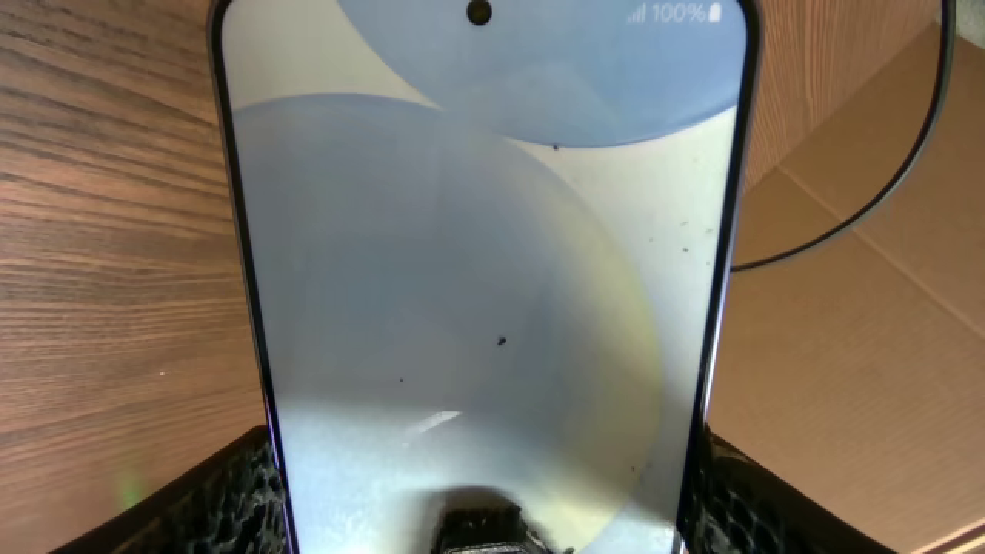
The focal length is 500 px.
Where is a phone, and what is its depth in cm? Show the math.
Location: (487, 145)
Endpoints: (245, 277), (725, 277)
Apparent span = 725 - 245 = 480 px
Actual span: about 7.3 cm
Depth = focal length * actual span / apparent span = 500 * 7.3 / 480 = 7.6 cm
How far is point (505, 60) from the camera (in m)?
0.065
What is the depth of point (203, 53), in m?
0.137
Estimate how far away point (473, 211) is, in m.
0.073
